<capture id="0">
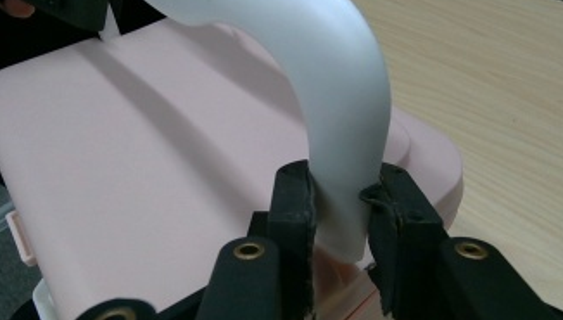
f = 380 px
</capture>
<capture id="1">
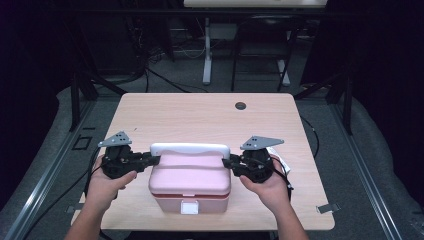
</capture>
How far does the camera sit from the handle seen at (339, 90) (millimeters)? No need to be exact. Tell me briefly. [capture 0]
I'd estimate 77 mm.
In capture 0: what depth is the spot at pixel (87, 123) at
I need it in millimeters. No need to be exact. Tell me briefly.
It's roughly 187 mm from the lens.
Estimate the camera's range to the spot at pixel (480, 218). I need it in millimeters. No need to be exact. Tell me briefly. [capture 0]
About 284 mm from the camera.
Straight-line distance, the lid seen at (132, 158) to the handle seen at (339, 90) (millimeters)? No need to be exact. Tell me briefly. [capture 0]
Roughly 120 mm in a straight line.
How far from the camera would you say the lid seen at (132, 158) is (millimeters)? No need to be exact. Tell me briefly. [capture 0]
Estimated at 169 mm.
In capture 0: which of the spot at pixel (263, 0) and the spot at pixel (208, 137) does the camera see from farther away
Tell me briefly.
The spot at pixel (208, 137) is the more distant one.
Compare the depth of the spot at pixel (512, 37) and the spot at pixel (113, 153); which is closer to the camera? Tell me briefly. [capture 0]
The spot at pixel (113, 153) is closest.
